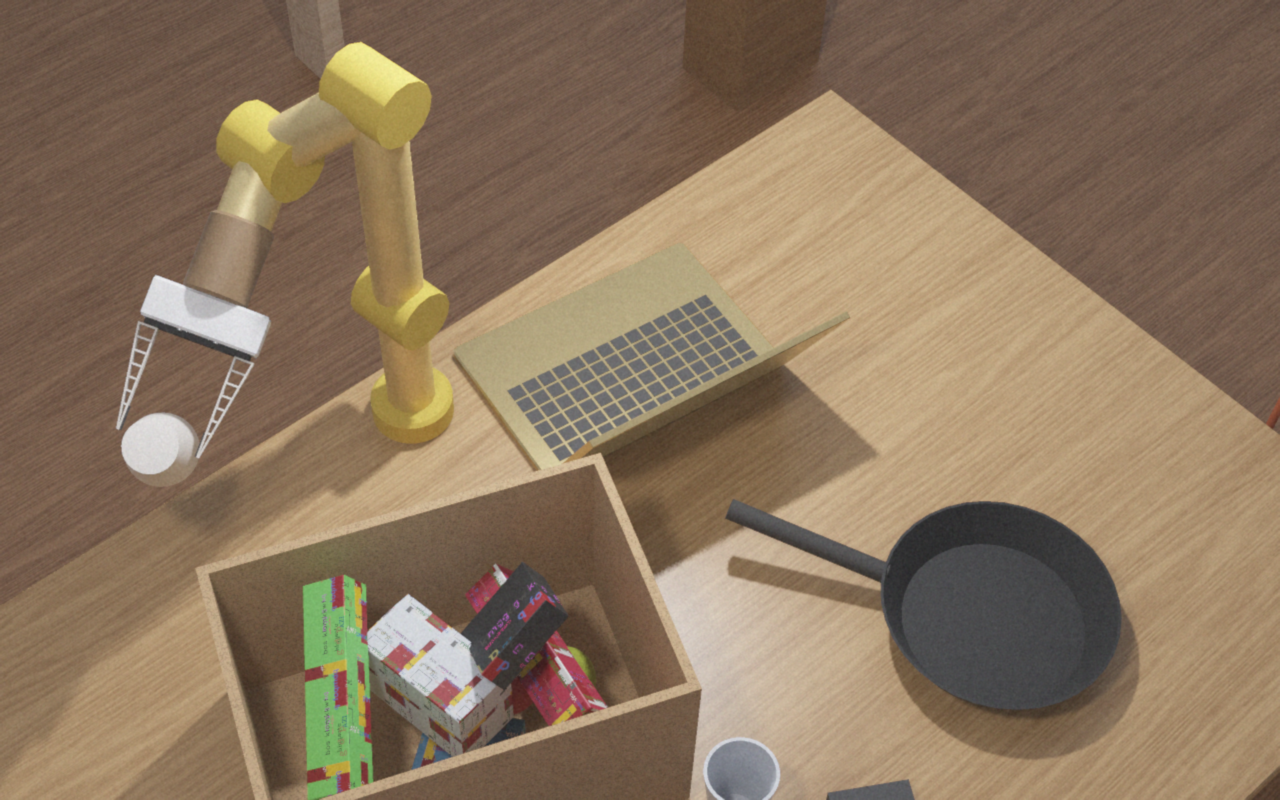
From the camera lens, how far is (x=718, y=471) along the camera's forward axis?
76.98 inches

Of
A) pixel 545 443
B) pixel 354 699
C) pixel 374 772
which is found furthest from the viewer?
pixel 545 443

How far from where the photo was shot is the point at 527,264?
10.270 feet

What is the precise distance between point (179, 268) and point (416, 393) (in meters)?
1.319

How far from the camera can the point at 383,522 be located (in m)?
1.645

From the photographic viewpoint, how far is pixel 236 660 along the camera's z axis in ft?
5.692

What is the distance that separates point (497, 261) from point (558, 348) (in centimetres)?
112.2

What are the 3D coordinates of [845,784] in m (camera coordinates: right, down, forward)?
(0.196, 0.368, 1.741)

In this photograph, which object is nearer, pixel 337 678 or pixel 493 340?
pixel 337 678

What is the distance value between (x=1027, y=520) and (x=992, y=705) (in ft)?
0.747

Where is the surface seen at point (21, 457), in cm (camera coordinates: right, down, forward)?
(-97.2, 9.0, 286.2)

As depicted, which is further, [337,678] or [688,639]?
[688,639]

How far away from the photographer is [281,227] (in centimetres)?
316.7

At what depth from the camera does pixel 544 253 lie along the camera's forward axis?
3146 mm

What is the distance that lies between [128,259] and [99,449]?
1.306 ft

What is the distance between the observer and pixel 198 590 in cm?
185.0

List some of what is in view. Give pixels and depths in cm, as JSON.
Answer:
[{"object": "laptop", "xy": [621, 358], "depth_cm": 202.9}, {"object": "pan", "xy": [984, 599], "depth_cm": 186.3}]

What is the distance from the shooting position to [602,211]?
3.209m
